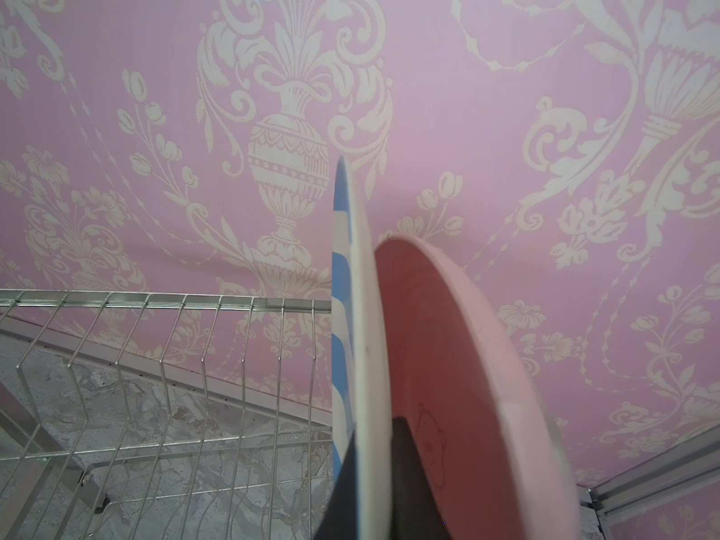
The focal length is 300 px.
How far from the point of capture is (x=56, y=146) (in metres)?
0.34

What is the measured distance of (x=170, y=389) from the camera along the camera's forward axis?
511 millimetres

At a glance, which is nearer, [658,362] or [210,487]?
[658,362]

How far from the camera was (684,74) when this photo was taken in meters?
0.19

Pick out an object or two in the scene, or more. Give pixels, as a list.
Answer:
- pink plate (458, 374)
- blue-and-white striped plate (341, 304)

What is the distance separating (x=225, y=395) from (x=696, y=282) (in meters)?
0.63

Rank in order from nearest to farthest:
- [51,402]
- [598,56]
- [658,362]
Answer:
[598,56] < [658,362] < [51,402]

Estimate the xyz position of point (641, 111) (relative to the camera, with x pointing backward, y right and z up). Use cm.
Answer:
(-20.5, 20.6, 10.9)

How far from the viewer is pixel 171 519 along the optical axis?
1.312ft

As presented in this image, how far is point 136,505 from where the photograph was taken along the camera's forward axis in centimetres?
40.4

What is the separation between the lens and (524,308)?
1.080 ft

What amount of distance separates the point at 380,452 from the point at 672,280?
1.184ft

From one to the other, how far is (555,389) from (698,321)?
0.552ft

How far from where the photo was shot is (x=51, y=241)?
433mm

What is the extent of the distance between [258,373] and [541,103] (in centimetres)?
50.6

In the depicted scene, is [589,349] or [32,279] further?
[32,279]

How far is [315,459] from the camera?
47.4 cm

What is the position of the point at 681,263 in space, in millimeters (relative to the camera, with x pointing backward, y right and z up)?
(-262, 300, 5)
